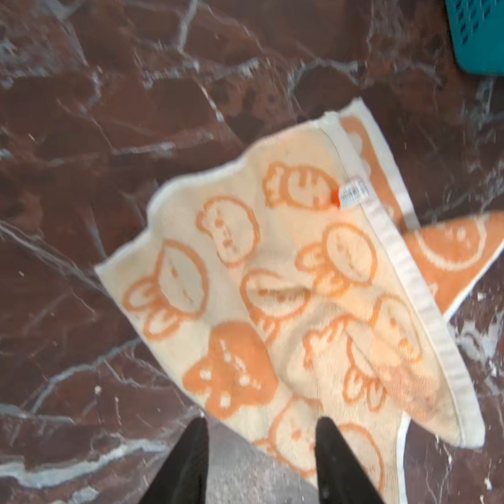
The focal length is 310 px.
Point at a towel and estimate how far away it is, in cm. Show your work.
Position in the image: (283, 302)
Opposite edges: (170, 181), (469, 377)
Size in pixels = sqrt((469 - 170)**2 + (377 - 181)**2) = 358 px
True size ~ 23.8 cm
Distance = focal length * true size / size in pixels = 310 * 23.8 / 358 = 20.6 cm
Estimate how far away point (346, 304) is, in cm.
20.5
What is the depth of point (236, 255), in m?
0.222
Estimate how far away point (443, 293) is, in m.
0.236
